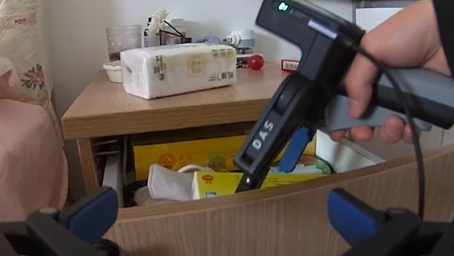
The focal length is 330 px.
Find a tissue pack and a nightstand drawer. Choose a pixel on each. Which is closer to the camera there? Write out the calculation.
Tissue pack: pixel (180, 68), depth ≈ 39.3 cm
Nightstand drawer: pixel (272, 231), depth ≈ 22.1 cm
Depths: 22.1 < 39.3
Answer: nightstand drawer
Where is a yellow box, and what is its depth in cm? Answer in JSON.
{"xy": [215, 184], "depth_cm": 32.8}
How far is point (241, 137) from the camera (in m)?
0.44
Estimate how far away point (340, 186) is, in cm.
22.9
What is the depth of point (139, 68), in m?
0.38
